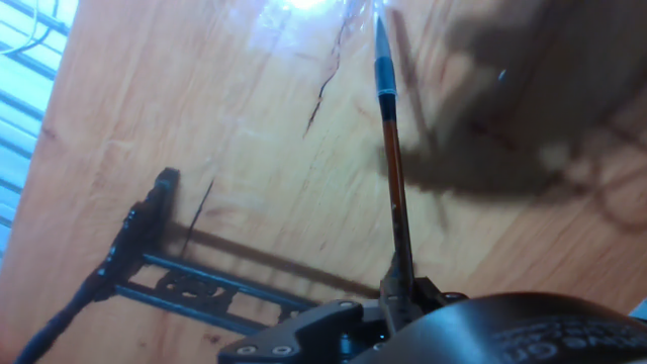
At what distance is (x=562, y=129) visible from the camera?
0.407 meters

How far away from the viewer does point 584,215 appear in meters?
0.435

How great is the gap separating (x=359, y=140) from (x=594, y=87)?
205 millimetres

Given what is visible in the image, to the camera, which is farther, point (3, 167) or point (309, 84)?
point (3, 167)

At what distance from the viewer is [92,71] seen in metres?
0.416

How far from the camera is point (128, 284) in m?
0.359

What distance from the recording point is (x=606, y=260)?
0.451 meters

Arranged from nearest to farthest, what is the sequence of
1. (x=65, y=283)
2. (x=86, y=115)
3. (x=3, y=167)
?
(x=86, y=115) < (x=3, y=167) < (x=65, y=283)

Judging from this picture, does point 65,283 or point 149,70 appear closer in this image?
point 149,70

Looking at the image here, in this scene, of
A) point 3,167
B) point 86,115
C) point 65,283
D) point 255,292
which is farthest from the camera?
point 65,283

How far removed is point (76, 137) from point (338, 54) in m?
0.264

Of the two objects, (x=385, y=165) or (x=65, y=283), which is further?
(x=65, y=283)

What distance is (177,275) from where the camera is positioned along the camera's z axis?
392 mm

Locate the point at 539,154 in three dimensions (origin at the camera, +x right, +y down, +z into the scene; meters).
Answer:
(0.190, -0.027, 0.416)

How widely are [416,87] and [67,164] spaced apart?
0.345 metres

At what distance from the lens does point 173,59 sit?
407 millimetres

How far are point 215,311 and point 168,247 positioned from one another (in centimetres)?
14.5

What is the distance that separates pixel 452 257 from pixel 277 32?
0.273 metres

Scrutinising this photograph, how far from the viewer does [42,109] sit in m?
0.438

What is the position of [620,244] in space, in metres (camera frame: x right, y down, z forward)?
(0.280, 0.058, 0.444)

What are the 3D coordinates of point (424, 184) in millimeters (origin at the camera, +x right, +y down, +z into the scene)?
(89, 1, 434)

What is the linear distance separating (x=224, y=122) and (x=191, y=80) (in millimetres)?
47

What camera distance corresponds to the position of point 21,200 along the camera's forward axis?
0.473 m
